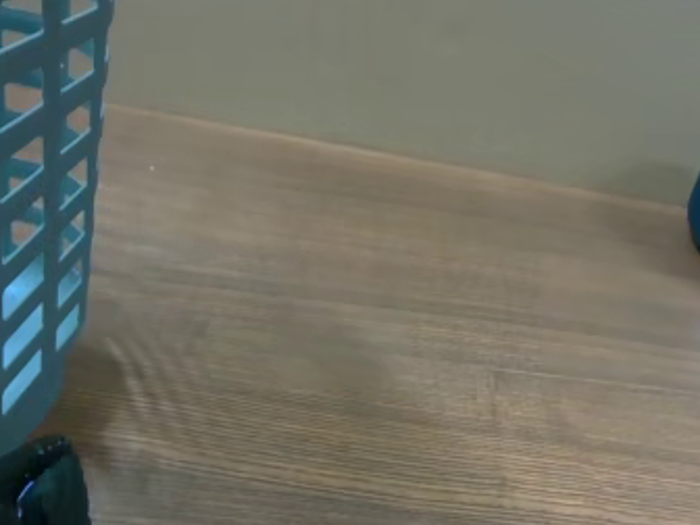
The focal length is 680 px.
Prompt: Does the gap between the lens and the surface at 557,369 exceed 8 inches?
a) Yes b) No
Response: a

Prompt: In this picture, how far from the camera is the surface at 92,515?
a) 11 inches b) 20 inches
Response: a

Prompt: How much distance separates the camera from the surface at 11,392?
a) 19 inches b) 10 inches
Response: b

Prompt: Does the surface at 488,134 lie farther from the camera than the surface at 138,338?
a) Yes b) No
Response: a

